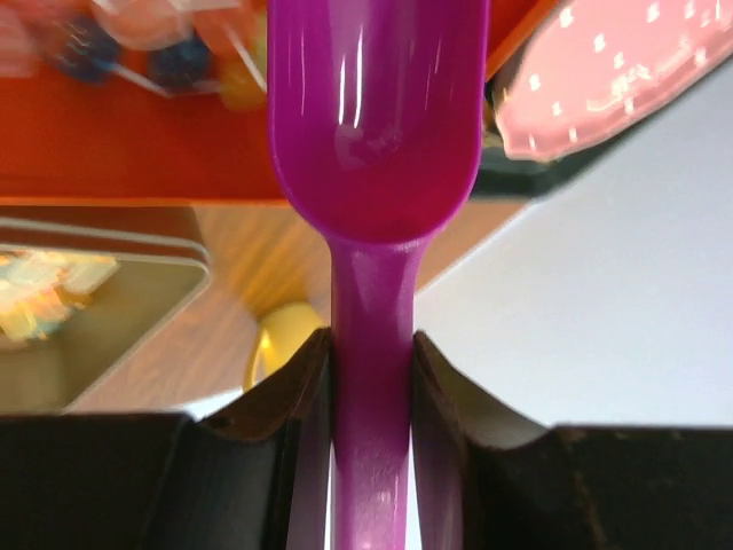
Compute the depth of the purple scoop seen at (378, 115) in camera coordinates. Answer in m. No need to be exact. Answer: In camera coordinates, the purple scoop seen at (378, 115) has a depth of 0.10m.
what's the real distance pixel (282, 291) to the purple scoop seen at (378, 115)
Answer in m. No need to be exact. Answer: The distance of pixel (282, 291) from the purple scoop seen at (378, 115) is about 0.32m.
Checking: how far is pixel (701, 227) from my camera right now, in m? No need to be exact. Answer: The photo places pixel (701, 227) at a depth of 0.39m.
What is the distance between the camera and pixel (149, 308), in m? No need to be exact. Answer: From the lens, pixel (149, 308) is about 0.22m away.
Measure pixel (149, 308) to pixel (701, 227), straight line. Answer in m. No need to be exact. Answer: Pixel (701, 227) lies at a distance from pixel (149, 308) of about 0.43m.
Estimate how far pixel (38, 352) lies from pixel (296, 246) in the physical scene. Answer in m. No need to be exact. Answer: The vector from pixel (296, 246) to pixel (38, 352) has a length of 0.18m.
